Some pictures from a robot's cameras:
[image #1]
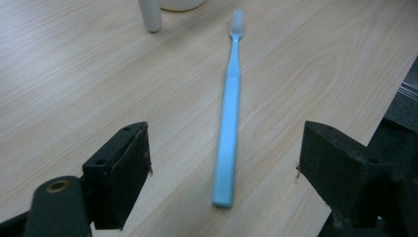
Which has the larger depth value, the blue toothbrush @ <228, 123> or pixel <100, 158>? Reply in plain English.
I'd go with the blue toothbrush @ <228, 123>.
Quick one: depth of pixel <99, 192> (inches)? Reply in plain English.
Roughly 2.5 in from the viewpoint.
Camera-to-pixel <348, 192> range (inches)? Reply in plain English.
That's 2.7 in.
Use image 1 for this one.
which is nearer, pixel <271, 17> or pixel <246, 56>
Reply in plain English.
Pixel <246, 56>, I think.
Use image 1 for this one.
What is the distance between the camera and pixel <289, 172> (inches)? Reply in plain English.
Estimated at 5.6 in.
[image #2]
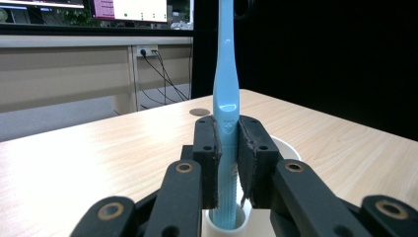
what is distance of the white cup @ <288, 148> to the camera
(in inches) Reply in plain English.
Depth: 7.1 in.
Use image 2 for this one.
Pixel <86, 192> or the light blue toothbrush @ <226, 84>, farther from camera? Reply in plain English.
The farther one is pixel <86, 192>.
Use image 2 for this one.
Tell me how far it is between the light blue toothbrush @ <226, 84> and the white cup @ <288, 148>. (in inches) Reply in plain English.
~4.7 in
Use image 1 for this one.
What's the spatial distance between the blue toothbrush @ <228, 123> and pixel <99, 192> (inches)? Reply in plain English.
Straight line: 4.0 in.
